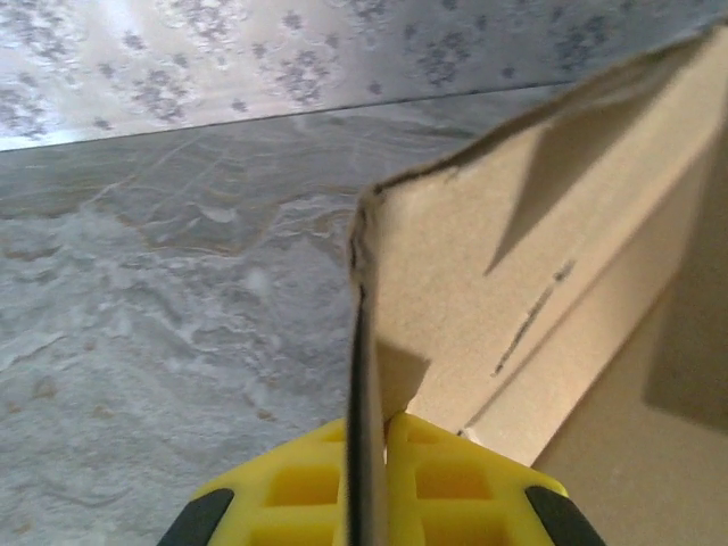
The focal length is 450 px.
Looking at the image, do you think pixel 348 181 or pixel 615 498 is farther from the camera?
pixel 348 181

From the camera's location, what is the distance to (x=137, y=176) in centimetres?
35.8

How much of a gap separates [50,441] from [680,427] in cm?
33.9

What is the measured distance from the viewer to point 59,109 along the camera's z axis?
357 millimetres

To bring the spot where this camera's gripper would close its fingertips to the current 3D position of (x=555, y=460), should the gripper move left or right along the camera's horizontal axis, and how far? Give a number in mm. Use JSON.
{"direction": "right", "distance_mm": 89}

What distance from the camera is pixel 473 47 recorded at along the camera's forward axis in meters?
0.359

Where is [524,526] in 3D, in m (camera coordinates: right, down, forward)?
(0.019, 0.031, 0.054)

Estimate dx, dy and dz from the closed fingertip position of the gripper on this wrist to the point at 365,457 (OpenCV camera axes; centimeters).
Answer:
(-0.2, -0.8, -2.8)

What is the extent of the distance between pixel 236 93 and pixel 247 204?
102 mm

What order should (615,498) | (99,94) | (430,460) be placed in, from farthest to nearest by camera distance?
1. (99,94)
2. (615,498)
3. (430,460)

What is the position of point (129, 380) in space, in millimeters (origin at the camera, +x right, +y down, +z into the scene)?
(-145, 64, 267)

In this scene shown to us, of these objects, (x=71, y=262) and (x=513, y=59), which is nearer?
(x=71, y=262)

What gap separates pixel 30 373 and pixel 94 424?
6.1 cm

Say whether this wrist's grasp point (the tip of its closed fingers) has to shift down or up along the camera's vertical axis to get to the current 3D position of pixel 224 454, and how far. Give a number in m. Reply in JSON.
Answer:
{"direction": "down", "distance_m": 0.063}

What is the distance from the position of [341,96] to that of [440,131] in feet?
0.297

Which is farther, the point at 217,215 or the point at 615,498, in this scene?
the point at 217,215

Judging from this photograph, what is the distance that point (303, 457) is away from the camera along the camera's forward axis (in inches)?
2.83

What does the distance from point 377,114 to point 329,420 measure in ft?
0.845

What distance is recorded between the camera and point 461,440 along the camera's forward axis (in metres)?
0.077

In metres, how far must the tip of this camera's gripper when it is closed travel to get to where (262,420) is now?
0.176

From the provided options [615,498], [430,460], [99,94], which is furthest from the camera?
[99,94]

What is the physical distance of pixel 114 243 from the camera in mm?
322

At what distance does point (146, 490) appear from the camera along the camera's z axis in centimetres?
23.4

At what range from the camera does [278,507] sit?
0.191 ft

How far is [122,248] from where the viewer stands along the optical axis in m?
0.320

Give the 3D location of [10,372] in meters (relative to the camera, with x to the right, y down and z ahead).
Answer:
(-0.222, 0.061, 0.274)

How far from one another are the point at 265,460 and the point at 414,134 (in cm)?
33.3
